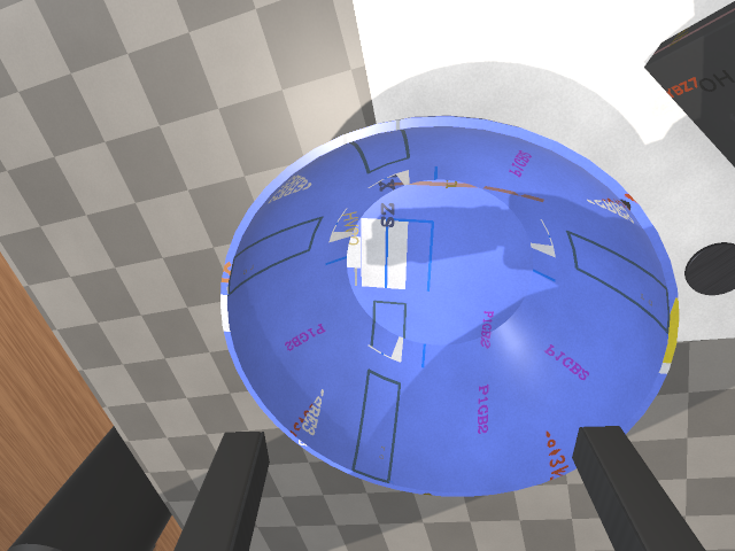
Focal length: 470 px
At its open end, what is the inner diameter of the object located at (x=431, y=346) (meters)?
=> 0.13 metres
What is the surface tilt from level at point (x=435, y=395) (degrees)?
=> 55°
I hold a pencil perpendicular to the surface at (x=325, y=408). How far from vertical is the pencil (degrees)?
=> 67°
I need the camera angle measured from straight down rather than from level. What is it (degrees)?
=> 29°
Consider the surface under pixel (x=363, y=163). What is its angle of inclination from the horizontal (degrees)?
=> 58°
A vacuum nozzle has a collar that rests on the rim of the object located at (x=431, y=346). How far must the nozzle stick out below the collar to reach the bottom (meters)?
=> 0.05 metres
